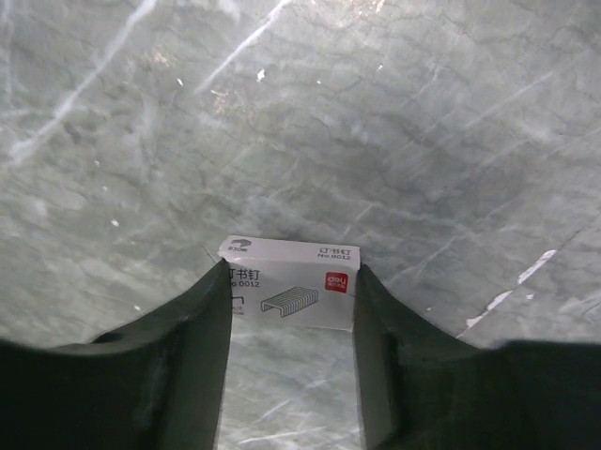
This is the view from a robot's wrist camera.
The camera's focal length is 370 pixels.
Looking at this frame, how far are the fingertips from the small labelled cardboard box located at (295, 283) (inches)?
0.4 inches.

